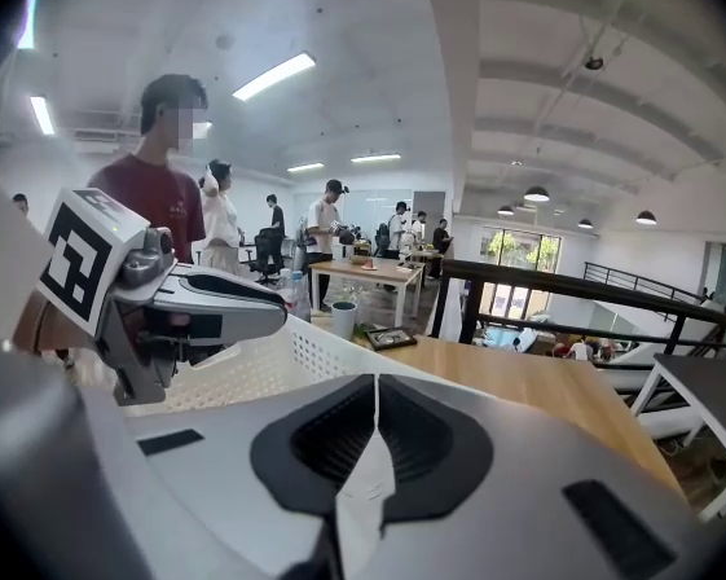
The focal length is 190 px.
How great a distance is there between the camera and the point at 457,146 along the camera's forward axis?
1650mm

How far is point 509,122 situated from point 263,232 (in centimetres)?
523.1

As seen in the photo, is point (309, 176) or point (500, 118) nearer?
point (500, 118)

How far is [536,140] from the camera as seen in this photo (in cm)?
236.1

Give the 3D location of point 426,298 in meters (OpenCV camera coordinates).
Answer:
(1.090, 0.151, 3.265)

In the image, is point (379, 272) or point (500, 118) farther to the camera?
point (500, 118)

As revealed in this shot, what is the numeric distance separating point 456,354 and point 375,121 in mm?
4689

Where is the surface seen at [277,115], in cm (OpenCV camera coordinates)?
(-190.2, -367.6, 316.0)

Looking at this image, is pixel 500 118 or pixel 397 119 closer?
pixel 500 118

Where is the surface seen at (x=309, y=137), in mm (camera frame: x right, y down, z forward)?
(-1434, -3893, 4196)

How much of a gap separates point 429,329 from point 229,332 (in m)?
2.244

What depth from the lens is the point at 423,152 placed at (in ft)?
13.675

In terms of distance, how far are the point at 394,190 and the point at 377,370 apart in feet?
17.512

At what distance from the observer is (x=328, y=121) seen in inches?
135.66

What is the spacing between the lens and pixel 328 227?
2108mm

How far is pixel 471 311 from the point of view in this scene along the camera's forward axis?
791 mm

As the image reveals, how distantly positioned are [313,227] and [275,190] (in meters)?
5.046

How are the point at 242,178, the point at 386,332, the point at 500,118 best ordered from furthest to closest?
the point at 242,178, the point at 500,118, the point at 386,332

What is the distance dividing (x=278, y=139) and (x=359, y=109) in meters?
2.518

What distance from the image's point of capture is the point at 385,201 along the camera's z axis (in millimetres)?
4915

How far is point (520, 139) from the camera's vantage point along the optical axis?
2.537 m

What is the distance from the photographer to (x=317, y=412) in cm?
7.3

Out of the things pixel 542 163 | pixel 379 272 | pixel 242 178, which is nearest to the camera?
pixel 379 272
